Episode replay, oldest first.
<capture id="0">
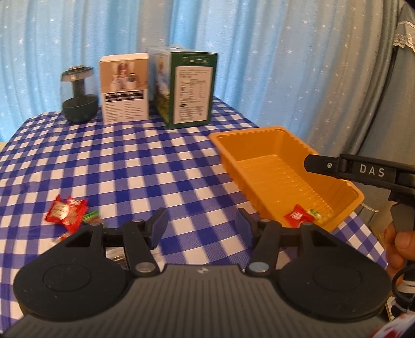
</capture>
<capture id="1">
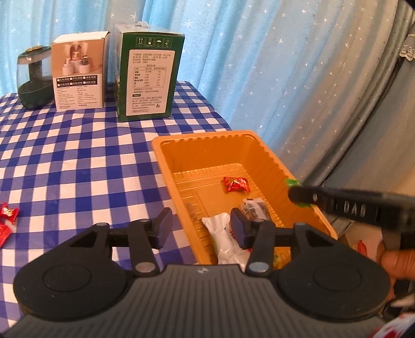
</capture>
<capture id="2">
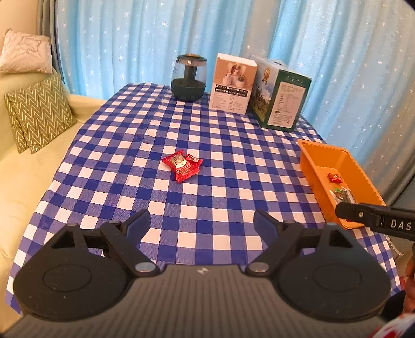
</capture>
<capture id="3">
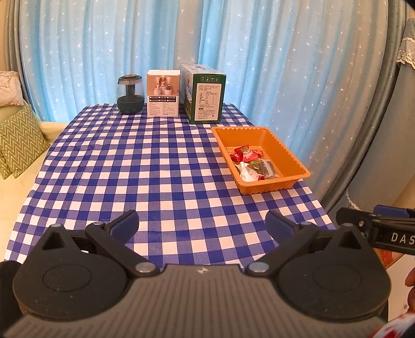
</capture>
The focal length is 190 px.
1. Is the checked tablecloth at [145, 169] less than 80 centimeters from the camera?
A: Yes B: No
A
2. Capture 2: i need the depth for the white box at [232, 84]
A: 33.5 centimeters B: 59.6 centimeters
B
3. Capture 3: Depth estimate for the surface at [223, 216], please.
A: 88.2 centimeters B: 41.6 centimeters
B
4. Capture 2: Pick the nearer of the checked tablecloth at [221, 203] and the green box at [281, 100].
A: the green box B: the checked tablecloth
B
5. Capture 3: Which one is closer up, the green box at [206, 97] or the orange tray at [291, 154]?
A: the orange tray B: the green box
A
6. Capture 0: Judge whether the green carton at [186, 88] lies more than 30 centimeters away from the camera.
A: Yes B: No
A
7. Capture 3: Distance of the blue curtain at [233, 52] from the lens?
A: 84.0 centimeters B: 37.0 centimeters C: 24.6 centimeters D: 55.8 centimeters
A
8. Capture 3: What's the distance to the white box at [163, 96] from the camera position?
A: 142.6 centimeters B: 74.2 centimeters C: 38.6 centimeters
B
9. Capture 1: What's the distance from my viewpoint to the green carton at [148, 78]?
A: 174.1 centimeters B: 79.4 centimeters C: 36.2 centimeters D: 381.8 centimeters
C
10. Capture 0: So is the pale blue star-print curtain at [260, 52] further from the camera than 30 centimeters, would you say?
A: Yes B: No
A
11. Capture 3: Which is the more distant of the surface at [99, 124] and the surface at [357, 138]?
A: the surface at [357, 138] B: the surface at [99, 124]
A
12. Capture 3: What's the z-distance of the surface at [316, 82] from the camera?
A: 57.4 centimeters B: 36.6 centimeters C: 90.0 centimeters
C
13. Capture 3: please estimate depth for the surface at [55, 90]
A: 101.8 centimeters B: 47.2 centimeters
A
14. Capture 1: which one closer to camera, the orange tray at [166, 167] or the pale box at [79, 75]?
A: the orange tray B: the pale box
A
